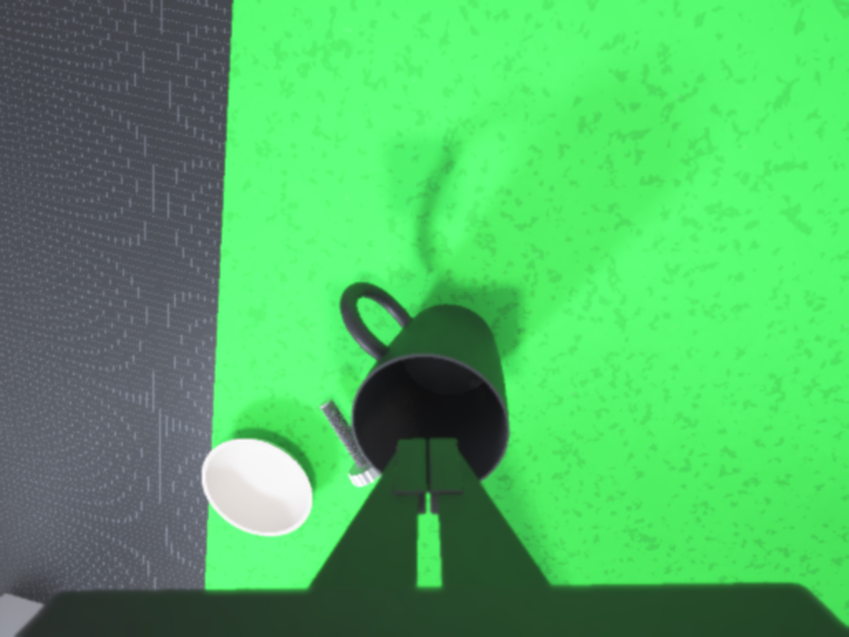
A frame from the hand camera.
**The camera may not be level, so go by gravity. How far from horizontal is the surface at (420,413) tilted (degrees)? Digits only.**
85

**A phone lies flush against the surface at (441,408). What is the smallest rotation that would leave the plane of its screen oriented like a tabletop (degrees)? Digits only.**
84

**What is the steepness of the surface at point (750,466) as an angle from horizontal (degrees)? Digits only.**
0

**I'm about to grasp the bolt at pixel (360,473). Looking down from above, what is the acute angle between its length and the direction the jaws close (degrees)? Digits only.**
62

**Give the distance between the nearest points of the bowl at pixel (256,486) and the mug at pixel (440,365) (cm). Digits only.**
10.9

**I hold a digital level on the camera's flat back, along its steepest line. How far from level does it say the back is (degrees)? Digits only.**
21

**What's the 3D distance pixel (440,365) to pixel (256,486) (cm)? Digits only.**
19.9

